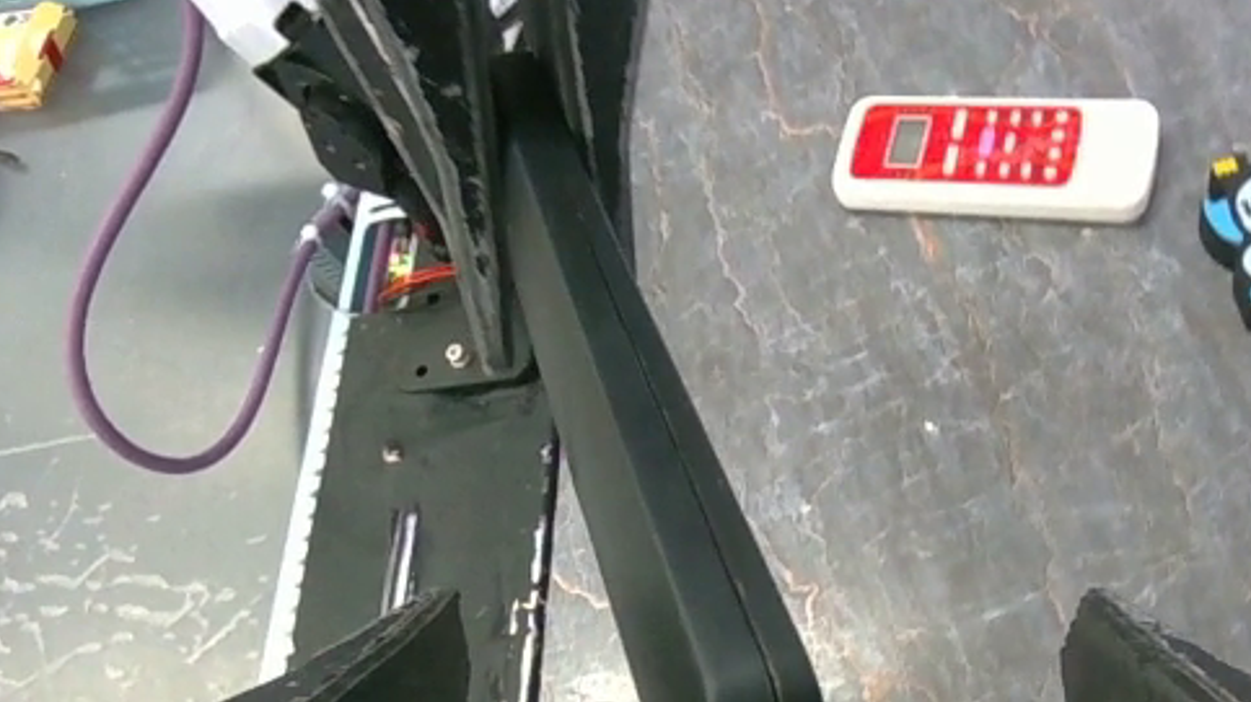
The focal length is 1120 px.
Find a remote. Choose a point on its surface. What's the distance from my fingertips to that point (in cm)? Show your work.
Where the fingertips would meet: pixel (764, 609), depth ≈ 15.0 cm
Remote: pixel (938, 156), depth ≈ 47.8 cm
Forward = object depth − fingertip depth = 47.8 − 15.0 = 32.8 cm
Right of the fingertips ≈ 7.1 cm
Down from the fingertips ≈ -15.6 cm
Distance = √(forward² + right² + down²) = √(32.8² + 7.1² + (-15.6)²) = 37.0 cm
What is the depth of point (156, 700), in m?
0.488
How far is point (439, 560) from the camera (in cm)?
47.9
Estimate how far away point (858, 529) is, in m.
0.436
